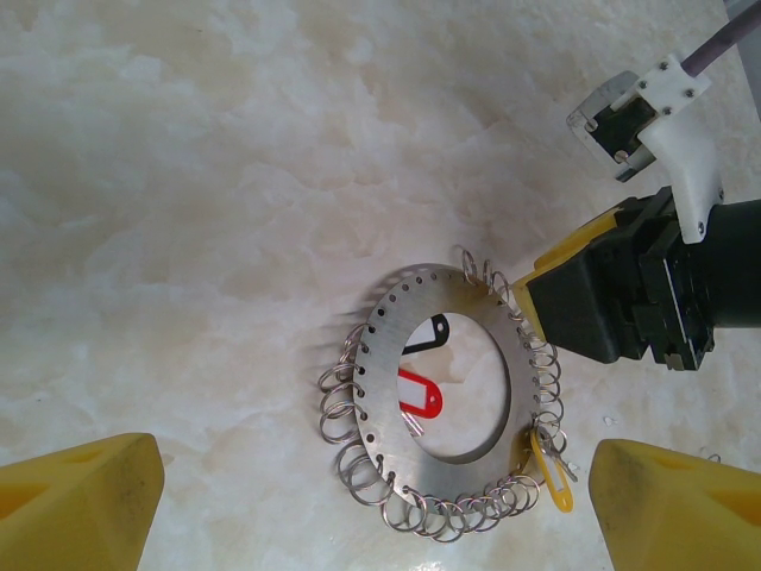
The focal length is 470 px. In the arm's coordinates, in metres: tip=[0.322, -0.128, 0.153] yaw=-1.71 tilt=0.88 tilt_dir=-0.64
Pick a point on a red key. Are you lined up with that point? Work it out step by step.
Red key: pixel (419, 393)
Going straight down, the gripper lands at: (218, 440)
Error right in the image ≈ 0.108 m
Error up in the image ≈ 0.025 m
Image right, in the arm's axes = (cos(yaw), sin(yaw)) = (cos(-1.71), sin(-1.71)) = (-0.139, -0.990)
Image up, in the arm's axes = (-sin(yaw), cos(yaw)) = (0.990, -0.139)
Move = error right × image right + error up × image up = 0.108 × (-0.139, -0.990) + 0.025 × (0.990, -0.139) = (0.010, -0.110) m
Target = tip + move = (0.322, -0.128) + (0.010, -0.110) = (0.332, -0.238) m
Distance to move = √(0.010² + (-0.110)²) = 0.110 m
Lined up (within 0.02 m)? 0.110 ≥ 0.02, so no
